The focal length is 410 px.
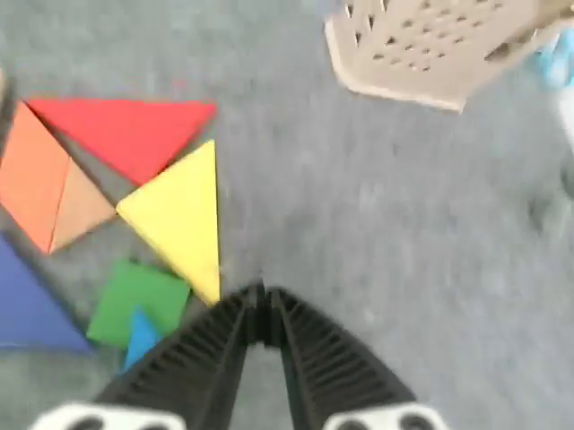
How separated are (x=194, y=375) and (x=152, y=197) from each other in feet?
0.435

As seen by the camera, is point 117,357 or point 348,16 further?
point 348,16

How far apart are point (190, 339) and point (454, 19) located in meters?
0.240

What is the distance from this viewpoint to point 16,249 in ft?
0.587

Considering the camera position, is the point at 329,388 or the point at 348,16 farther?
the point at 348,16

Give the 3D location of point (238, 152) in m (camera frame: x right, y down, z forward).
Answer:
(-0.025, -0.033, 0.233)

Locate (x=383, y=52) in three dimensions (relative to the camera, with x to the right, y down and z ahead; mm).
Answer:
(66, -103, 268)

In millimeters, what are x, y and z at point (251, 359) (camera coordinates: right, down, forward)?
(-15, 73, 199)

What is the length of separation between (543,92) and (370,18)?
25.2 cm

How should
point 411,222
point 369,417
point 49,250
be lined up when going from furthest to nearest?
1. point 411,222
2. point 49,250
3. point 369,417

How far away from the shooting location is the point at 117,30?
0.225 meters

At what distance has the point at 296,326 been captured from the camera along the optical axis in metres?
0.105

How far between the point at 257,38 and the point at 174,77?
6.9 cm

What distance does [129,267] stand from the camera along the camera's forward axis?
186 millimetres

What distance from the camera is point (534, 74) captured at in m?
0.414

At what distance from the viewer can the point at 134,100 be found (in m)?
0.218

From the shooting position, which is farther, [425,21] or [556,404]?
[556,404]

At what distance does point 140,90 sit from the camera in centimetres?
22.2

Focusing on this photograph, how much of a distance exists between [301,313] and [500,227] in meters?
0.257

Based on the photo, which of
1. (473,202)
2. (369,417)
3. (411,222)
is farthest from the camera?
(473,202)

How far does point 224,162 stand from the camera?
8.94 inches

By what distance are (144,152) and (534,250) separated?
29.5cm

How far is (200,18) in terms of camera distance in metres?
0.253
